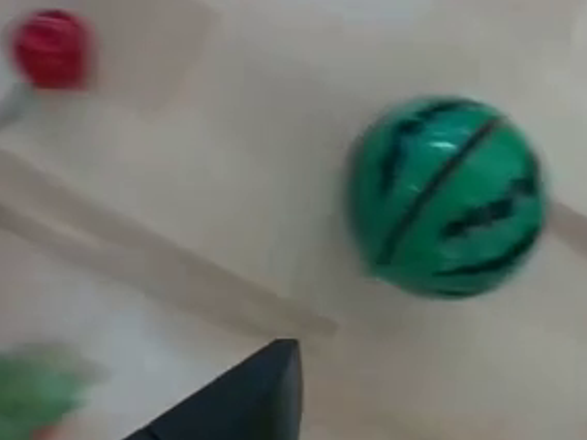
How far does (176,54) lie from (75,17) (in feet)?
0.10

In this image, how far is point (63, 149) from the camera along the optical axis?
232 millimetres

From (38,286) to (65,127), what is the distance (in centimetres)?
5.2

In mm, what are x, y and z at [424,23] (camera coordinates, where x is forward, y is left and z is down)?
(235, -46, -69)

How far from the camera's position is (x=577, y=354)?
233mm

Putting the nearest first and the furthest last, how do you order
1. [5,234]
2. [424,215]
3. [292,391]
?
1. [292,391]
2. [424,215]
3. [5,234]

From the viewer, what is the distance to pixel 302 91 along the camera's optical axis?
0.767 feet

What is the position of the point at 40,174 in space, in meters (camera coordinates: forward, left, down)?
(0.232, 0.079, -0.014)

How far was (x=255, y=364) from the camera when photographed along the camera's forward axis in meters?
0.10

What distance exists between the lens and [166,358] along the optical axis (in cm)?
23.1

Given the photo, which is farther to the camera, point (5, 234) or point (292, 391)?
point (5, 234)

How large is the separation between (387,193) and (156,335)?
3.79 inches

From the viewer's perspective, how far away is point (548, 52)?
23.5 centimetres

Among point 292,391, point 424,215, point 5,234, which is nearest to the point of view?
point 292,391

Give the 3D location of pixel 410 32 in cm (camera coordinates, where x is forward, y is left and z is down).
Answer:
(23.5, -4.1, -6.6)

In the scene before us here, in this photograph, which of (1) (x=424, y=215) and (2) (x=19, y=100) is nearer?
(1) (x=424, y=215)

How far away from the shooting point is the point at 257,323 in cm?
23.2

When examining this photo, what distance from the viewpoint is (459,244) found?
7.08 inches

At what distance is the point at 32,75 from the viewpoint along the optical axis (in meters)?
0.22

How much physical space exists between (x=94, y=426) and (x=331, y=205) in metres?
0.11

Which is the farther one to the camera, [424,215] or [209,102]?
[209,102]

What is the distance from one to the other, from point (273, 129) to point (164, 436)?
0.17m

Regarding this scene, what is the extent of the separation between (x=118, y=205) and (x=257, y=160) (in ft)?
0.15
